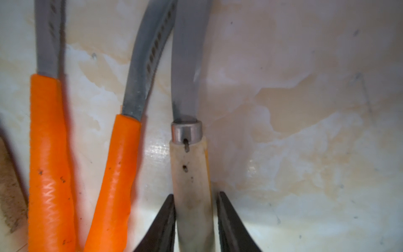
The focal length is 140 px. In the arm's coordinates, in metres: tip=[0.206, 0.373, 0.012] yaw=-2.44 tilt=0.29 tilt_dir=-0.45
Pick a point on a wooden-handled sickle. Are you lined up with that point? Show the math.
Wooden-handled sickle: pixel (189, 175)
Going straight down, the gripper lands at: (197, 202)
Offset right in the picture ≈ -0.003 m
Offset up in the picture ≈ 0.027 m
Picture right, in the arm's axes = (cos(yaw), sin(yaw)) = (cos(-2.44), sin(-2.44)) = (-0.764, -0.645)
Picture up, in the arm's axes = (-sin(yaw), cos(yaw)) = (0.645, -0.764)
Move = offset right × picture right + offset up × picture up = -0.003 × (-0.764, -0.645) + 0.027 × (0.645, -0.764) = (0.020, -0.019) m
Goal = tip + move = (0.206, 0.373) + (0.020, -0.019) = (0.226, 0.354) m
Distance to move = √(0.020² + (-0.019)²) = 0.028 m
Lined up (within 0.02 m)? 0.028 ≥ 0.02, so no
